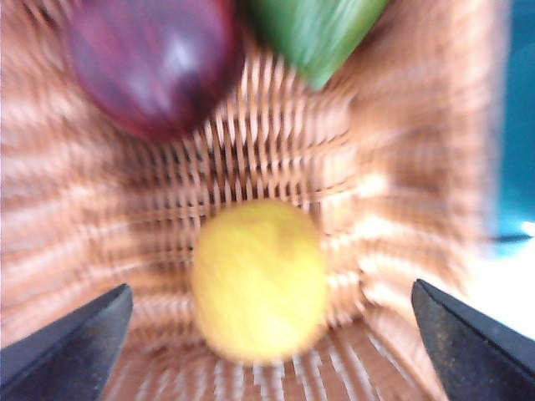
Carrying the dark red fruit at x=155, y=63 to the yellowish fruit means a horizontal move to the right in the frame.
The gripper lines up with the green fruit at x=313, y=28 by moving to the right.
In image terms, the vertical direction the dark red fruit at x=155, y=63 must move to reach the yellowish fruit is down.
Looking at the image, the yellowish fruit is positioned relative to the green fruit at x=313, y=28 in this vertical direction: down.
